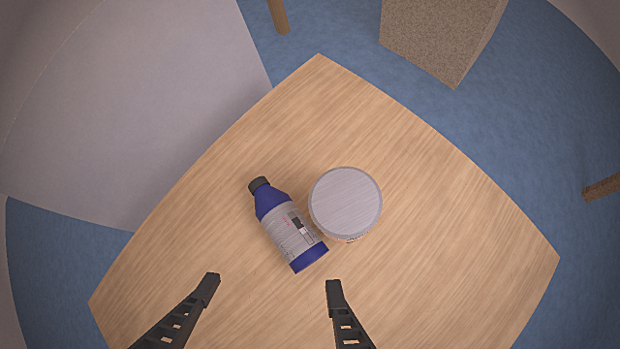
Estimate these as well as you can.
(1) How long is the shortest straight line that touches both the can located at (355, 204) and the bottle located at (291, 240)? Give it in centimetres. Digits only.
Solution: 0.7
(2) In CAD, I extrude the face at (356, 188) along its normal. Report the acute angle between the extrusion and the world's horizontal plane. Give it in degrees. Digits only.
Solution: 90
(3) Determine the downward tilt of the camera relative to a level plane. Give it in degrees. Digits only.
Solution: 70
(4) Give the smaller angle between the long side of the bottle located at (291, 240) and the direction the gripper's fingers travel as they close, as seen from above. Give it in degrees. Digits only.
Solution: 53
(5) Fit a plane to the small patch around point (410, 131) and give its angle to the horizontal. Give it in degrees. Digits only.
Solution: 0
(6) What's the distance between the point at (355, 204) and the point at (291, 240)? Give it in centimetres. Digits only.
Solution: 9.8
